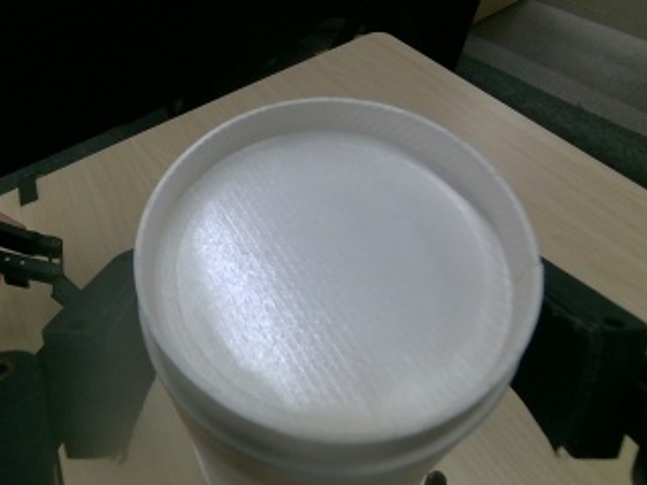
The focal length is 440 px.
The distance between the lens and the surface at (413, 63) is 58.9 centimetres.
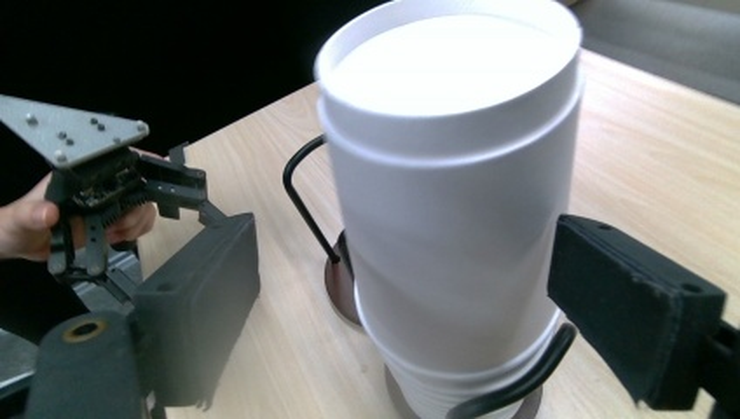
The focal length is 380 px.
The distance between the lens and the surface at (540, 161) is 9.8 centimetres.
